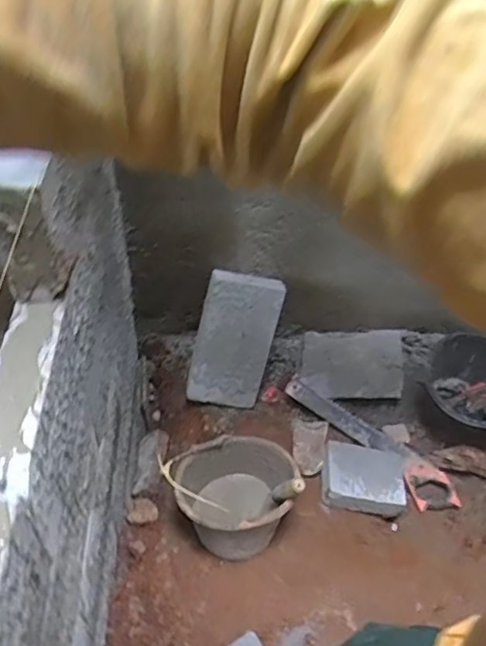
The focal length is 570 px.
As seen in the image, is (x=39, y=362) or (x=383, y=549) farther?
(x=383, y=549)

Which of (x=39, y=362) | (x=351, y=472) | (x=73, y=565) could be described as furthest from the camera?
(x=351, y=472)

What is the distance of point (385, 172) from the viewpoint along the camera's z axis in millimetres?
175

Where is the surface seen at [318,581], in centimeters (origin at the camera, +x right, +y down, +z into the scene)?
(17.1, 58.6, 128.8)

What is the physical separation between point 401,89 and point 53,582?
780 millimetres

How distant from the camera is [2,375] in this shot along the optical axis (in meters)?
0.738

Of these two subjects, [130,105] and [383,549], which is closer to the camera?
[130,105]

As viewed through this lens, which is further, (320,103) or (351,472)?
(351,472)

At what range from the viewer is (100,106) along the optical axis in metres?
0.176

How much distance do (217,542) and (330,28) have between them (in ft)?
4.237

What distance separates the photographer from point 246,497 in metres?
1.399

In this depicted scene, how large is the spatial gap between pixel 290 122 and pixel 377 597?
132.8 cm

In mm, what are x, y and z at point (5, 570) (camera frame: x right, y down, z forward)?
(-242, 253, 578)

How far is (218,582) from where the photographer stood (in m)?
1.317

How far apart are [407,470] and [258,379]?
1.519 ft

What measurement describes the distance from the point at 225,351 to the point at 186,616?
0.648 m

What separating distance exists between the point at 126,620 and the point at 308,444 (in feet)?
1.988

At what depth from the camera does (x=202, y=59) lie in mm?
175

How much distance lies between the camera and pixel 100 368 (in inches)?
44.39

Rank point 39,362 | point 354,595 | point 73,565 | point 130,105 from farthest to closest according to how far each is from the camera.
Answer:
point 354,595 → point 73,565 → point 39,362 → point 130,105

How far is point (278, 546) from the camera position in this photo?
1.361 metres

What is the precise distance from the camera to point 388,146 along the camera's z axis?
0.566 feet

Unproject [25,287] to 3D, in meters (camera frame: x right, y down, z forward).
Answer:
(-0.306, -0.049, 0.805)
